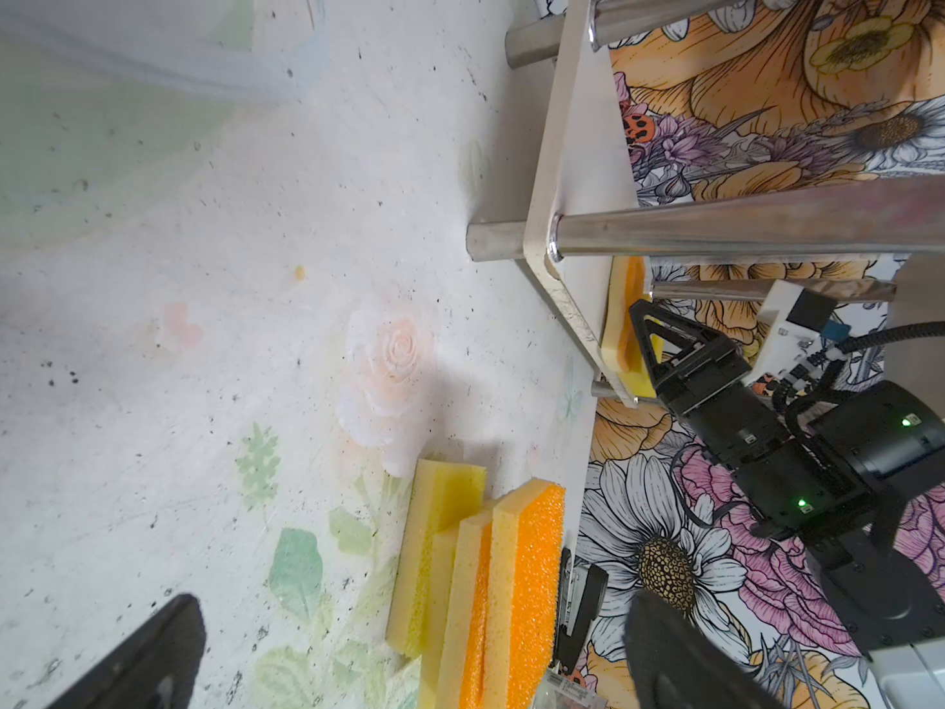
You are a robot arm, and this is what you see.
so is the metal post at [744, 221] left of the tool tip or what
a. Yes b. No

b.

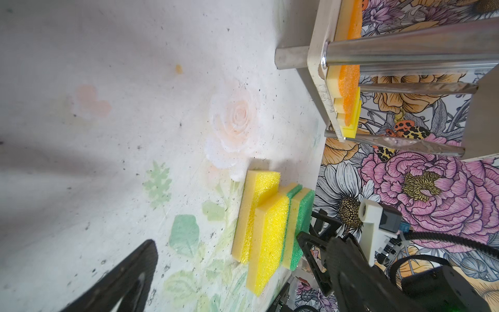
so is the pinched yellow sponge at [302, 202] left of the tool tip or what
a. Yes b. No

b.

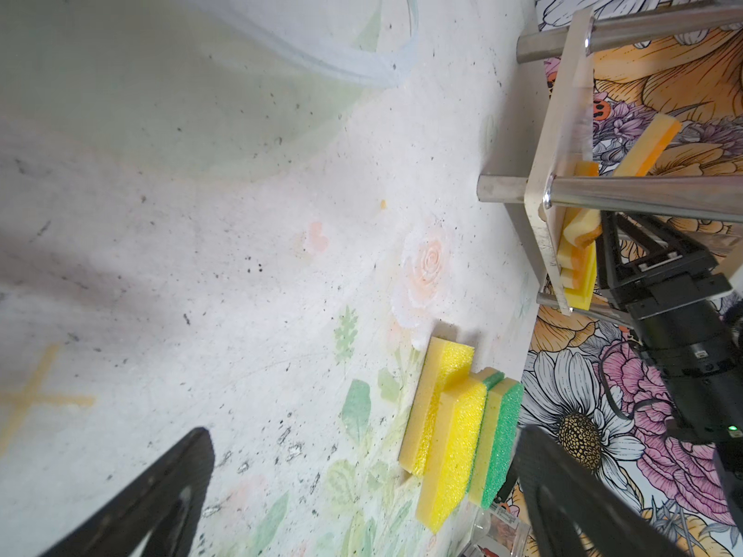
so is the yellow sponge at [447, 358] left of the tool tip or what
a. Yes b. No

b.

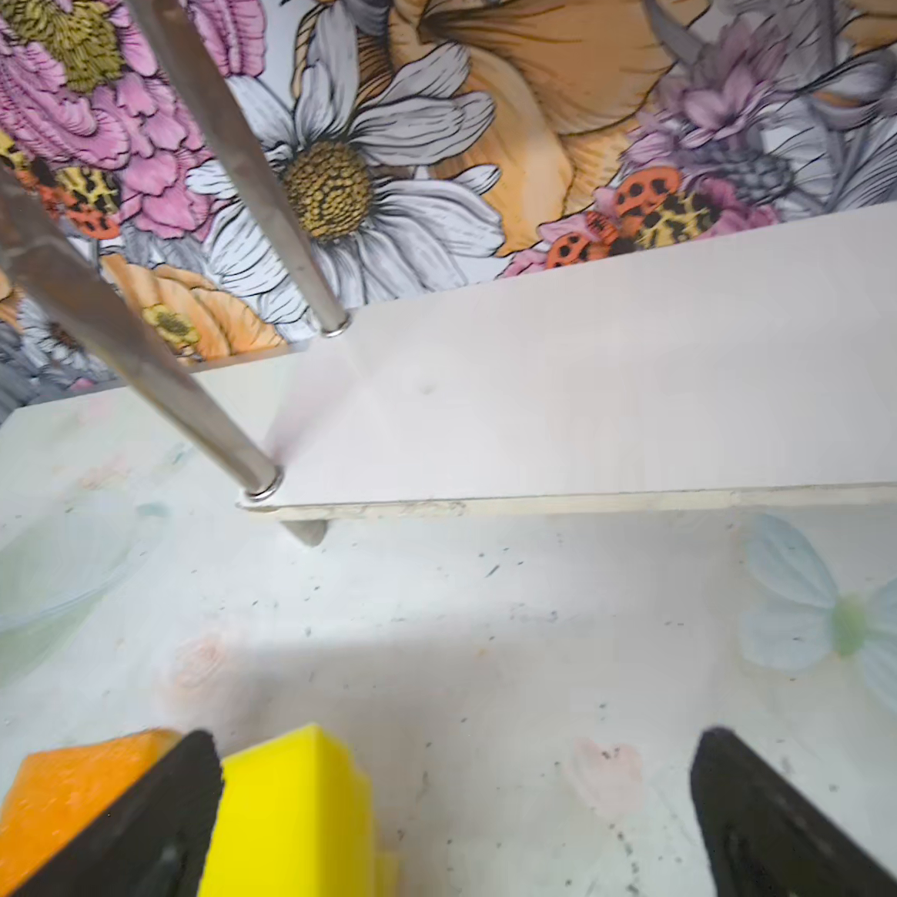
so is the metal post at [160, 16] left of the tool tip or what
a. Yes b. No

a.

